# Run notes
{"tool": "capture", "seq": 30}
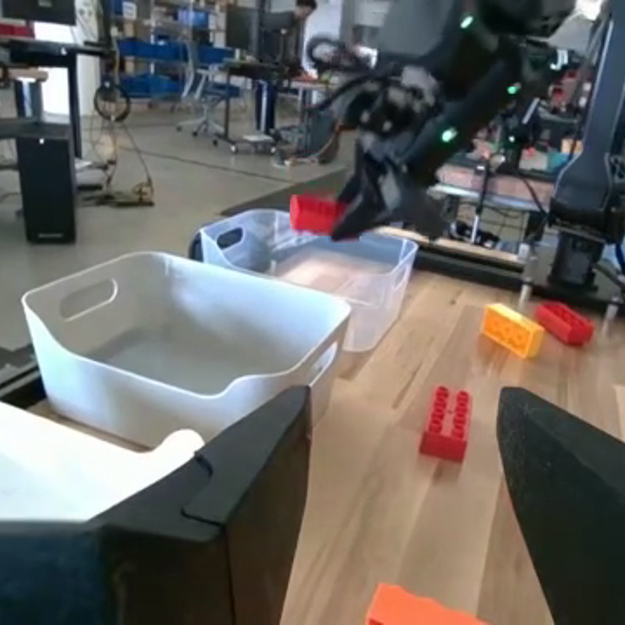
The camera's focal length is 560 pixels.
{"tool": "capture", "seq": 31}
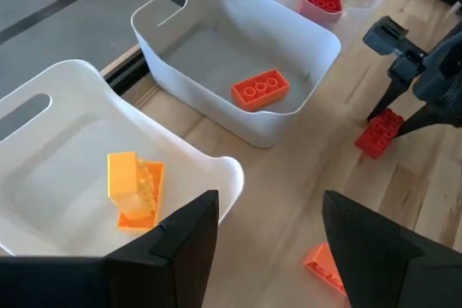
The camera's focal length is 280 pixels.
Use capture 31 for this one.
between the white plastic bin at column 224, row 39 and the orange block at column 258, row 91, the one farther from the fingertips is the white plastic bin.
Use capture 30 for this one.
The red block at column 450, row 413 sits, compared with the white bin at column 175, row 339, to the right in the photo.
